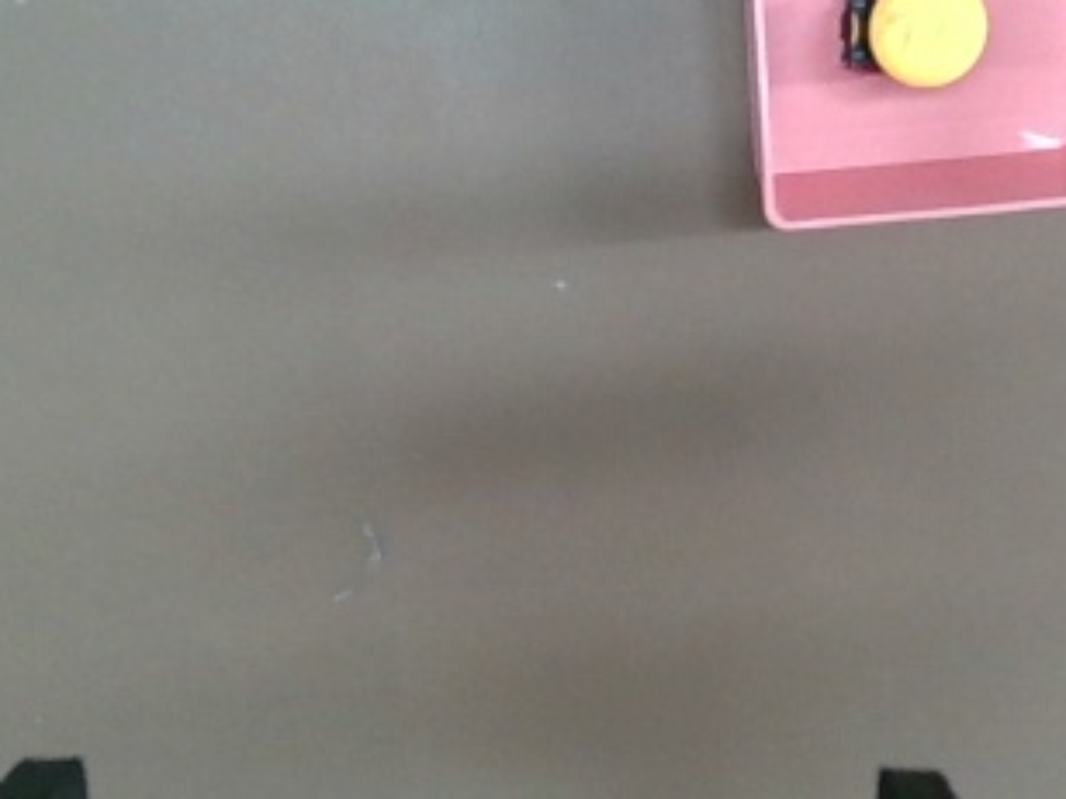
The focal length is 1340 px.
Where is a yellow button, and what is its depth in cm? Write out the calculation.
Pixel: (925, 25)
Endpoints: (870, 29), (988, 29)
Size in pixels = 988 - 870 = 118 px
True size ~ 3.9 cm
Depth = focal length * true size / size in pixels = 1340 * 3.9 / 118 = 44.3 cm
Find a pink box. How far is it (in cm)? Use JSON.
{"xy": [1053, 122], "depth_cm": 53.8}
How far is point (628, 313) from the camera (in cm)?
55.4
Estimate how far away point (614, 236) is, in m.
0.546
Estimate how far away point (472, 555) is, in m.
0.577
